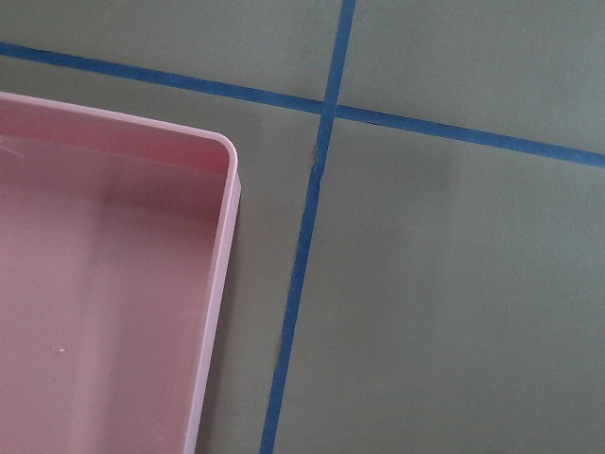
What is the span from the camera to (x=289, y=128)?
34.4 cm

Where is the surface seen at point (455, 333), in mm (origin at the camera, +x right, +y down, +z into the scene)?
(120, 85, 346)

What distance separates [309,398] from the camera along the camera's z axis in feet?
1.122

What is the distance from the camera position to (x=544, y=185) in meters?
0.349

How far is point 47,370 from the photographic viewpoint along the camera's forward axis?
1.099 feet

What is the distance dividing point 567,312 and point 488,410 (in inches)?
3.97

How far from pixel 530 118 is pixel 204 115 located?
259mm

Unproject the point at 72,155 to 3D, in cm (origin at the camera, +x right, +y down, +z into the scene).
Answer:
(-17.8, -5.4, 33.7)

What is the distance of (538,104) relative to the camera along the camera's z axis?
1.145 ft

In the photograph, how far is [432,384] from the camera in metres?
0.345

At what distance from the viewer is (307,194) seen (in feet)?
1.128

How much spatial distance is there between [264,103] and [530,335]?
11.02 inches

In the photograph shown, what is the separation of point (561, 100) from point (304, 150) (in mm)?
210

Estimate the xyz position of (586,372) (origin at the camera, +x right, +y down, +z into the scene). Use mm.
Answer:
(226, 117, 348)

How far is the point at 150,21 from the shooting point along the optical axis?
341 millimetres

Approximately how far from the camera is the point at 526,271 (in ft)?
1.141

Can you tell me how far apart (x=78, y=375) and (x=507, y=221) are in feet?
1.165

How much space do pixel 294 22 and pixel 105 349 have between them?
0.294 meters
